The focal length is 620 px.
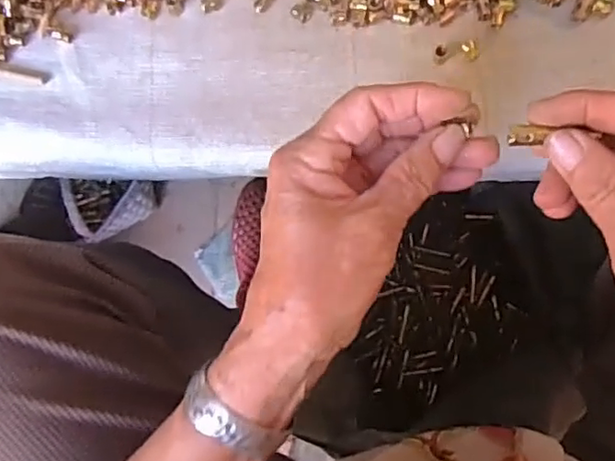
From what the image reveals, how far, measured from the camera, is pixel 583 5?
1.217 ft

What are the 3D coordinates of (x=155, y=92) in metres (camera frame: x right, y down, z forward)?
(-0.097, -0.089, 0.398)

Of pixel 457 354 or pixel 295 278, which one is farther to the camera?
pixel 457 354

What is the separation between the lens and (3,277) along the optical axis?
0.359m

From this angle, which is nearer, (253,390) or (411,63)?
(253,390)

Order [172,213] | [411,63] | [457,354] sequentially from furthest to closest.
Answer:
[172,213], [457,354], [411,63]

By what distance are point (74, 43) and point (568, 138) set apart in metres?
0.315

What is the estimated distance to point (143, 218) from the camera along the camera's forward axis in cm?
80.0

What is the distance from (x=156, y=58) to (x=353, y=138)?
7.46 inches

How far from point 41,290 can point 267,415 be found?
17.5 centimetres

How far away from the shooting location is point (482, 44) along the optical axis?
14.97 inches

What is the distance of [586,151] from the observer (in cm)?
25.3

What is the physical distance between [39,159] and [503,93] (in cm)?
29.8

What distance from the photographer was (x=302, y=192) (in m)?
0.265

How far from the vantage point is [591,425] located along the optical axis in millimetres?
414

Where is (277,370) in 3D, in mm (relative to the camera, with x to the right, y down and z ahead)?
(-13, 59, 263)

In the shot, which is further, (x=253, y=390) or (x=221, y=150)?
(x=221, y=150)

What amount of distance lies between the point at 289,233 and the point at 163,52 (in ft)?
0.654

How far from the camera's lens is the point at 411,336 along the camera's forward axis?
64.4 centimetres

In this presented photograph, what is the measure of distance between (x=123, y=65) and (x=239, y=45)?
0.077 meters

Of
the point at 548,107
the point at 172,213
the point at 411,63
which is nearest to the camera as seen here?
the point at 548,107

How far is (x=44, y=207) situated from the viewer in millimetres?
781

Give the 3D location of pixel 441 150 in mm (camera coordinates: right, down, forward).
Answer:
(61, -36, 274)
